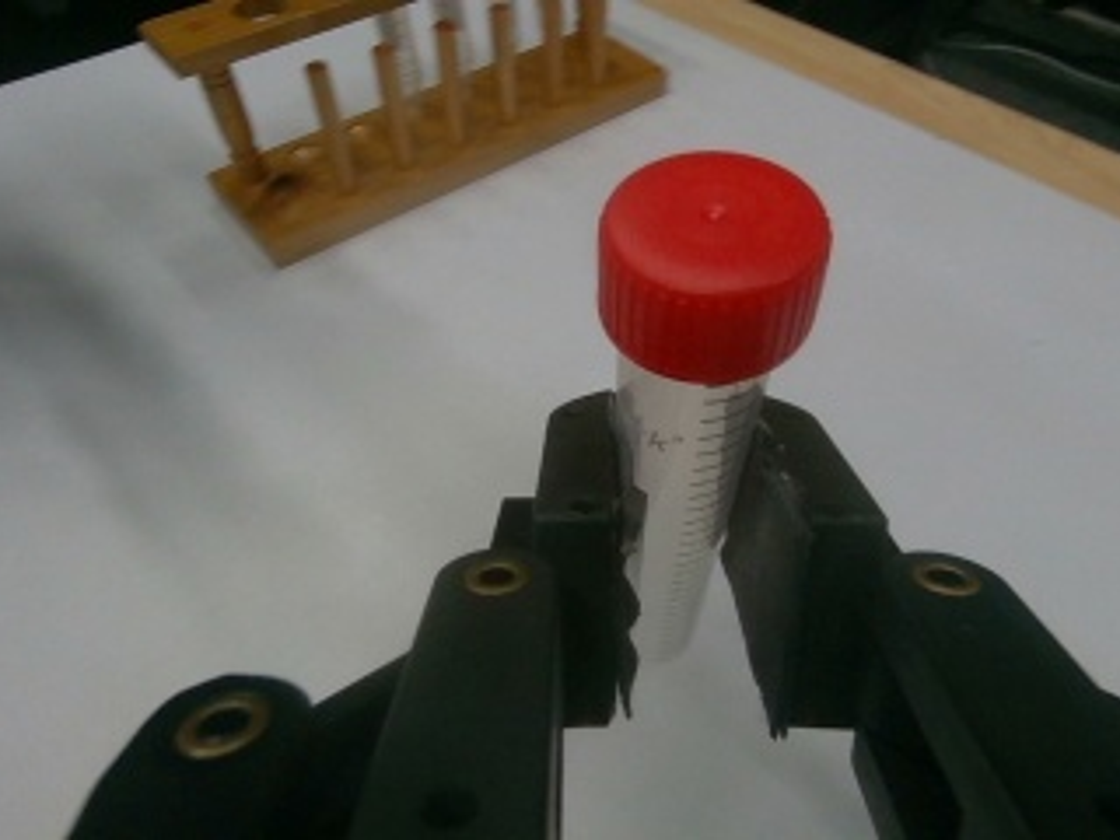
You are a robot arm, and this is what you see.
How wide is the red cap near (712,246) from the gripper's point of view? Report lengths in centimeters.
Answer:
1.8
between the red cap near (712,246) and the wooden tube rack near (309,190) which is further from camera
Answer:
wooden tube rack
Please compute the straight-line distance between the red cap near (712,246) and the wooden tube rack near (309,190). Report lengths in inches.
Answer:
13.3
